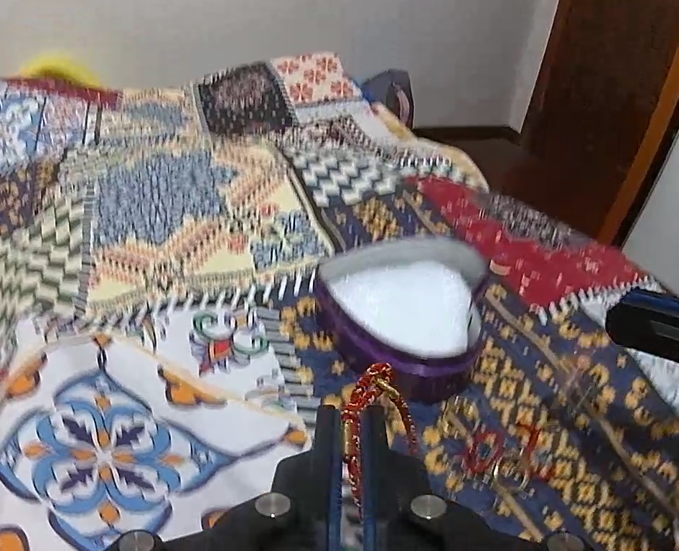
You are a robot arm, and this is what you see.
1. Find the depth of the spot at [194, 468]. In inches, please. No need to be exact.
7
2. Give me the range from the camera to the spot at [47, 243]. In inches, please. No need to be exact.
12
3. I want the one farther from the camera, the spot at [290, 387] or the spot at [31, 520].
spot at [290, 387]
4. Is the spot at [654, 267] in front of the spot at [596, 367], as seen from the camera? (Y/N)
N
5. I'd like the distance from the camera to the spot at [111, 59]. In inches, please. No need to be exact.
44
6. What's the spatial distance between the spot at [194, 468] and the spot at [654, 267]? In inches, please. No need to be exact.
51
